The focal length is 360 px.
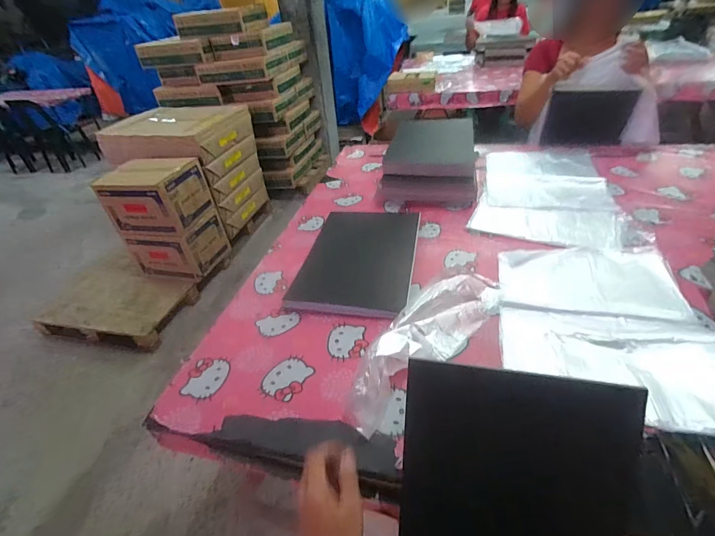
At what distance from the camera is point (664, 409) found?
0.52 m

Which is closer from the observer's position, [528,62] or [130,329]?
[528,62]

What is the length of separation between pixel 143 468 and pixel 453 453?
1440 mm

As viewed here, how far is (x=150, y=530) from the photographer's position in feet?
4.18

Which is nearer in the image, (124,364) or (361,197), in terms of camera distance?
(361,197)

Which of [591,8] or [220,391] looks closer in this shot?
[220,391]

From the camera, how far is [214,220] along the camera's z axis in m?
2.30

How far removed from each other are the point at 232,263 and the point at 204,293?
1.180 feet

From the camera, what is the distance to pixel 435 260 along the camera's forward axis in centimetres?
83.4

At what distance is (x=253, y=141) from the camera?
106.36 inches

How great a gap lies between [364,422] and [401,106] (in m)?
2.10

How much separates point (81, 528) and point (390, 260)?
148.6cm

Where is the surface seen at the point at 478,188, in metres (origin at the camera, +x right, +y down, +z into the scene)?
(0.344, -0.226, 1.030)

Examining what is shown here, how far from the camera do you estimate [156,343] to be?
193.0 cm

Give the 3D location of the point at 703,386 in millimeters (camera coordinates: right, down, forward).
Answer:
(507, 174, 532)

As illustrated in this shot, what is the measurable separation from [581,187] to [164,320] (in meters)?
2.02

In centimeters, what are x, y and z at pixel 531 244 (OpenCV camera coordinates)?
(41.0, -5.4, 85.5)

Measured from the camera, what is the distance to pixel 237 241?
2662 mm

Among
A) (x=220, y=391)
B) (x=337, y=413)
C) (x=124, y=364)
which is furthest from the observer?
(x=124, y=364)

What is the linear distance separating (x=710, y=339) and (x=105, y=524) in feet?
5.97

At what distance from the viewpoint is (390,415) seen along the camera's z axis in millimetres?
542

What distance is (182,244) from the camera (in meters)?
2.07

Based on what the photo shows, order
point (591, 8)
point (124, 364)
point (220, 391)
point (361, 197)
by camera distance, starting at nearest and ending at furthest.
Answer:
point (220, 391) → point (361, 197) → point (591, 8) → point (124, 364)
